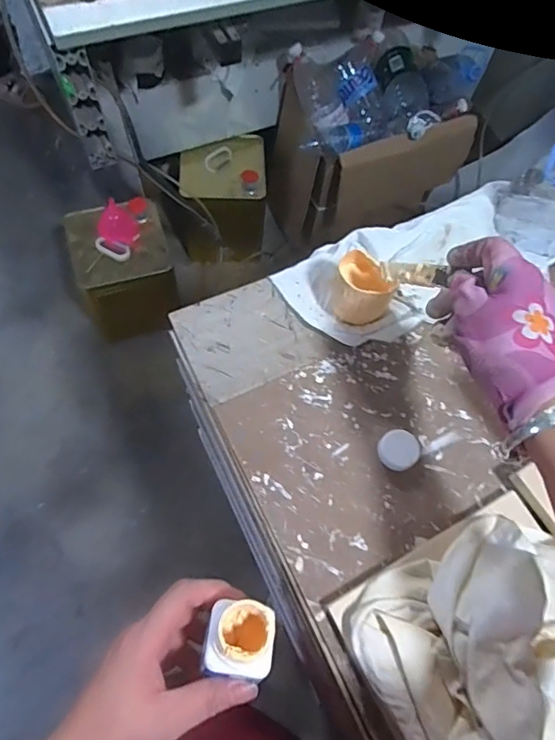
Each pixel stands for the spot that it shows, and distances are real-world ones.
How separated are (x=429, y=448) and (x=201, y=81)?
3.743ft

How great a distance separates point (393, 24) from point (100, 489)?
1.50m

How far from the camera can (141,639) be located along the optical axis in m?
0.28

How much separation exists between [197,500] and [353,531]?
3.022 ft

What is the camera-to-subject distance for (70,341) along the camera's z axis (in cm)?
144.1

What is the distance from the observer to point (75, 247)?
124.8 cm

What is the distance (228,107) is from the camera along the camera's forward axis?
129.7 centimetres

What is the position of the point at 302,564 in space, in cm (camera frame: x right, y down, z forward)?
(2.1, 16.4, 41.2)

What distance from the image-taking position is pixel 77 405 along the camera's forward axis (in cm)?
139.6

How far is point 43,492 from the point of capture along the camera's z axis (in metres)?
1.32

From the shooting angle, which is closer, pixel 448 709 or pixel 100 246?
pixel 448 709

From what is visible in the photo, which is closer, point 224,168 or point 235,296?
point 235,296

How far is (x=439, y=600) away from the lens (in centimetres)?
37.2

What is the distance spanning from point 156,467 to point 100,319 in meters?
0.45

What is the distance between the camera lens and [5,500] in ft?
4.26

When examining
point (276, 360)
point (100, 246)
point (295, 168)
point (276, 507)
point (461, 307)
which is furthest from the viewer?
point (295, 168)

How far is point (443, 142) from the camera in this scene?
131.5 centimetres

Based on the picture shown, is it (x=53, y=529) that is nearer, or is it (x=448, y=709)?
(x=448, y=709)

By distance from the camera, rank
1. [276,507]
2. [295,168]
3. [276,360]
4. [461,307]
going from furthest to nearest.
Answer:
1. [295,168]
2. [276,360]
3. [276,507]
4. [461,307]

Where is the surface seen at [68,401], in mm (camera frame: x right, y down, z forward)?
(-598, 89, 1397)

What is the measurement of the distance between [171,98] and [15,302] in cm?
74.8

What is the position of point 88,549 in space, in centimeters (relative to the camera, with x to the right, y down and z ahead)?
(-48.8, 46.3, 125.8)

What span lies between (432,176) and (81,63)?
97.4 centimetres
